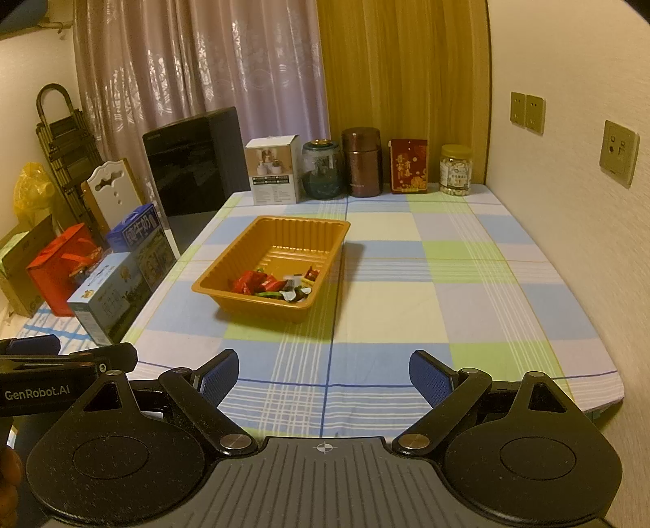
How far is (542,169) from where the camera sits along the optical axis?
1.711ft

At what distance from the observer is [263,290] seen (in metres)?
0.520

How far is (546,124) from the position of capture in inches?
18.10

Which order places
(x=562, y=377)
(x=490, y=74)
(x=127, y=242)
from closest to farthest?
(x=562, y=377)
(x=490, y=74)
(x=127, y=242)

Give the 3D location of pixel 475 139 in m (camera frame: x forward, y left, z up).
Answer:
(0.790, -0.481, 0.444)

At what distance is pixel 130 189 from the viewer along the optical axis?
1.400 metres

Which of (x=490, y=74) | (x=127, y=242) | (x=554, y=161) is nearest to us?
(x=554, y=161)

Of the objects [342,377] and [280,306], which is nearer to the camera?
[342,377]

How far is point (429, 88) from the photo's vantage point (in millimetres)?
716

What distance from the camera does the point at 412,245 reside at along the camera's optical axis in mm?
626

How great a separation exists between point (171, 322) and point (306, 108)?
1.454m

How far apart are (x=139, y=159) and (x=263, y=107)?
3.284 feet

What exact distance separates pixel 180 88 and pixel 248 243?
5.038ft

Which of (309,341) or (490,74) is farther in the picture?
(490,74)

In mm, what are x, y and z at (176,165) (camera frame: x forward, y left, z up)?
(1003, 554, 440)

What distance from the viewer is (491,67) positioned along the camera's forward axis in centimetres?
63.3

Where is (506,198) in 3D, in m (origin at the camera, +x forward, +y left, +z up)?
(0.735, -0.529, 0.240)

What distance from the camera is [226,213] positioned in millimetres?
854

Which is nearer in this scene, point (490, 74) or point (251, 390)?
point (251, 390)

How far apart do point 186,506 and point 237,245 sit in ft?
1.875

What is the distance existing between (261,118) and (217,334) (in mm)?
1535

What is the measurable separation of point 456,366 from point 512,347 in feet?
0.333

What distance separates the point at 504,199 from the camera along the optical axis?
74.6 centimetres
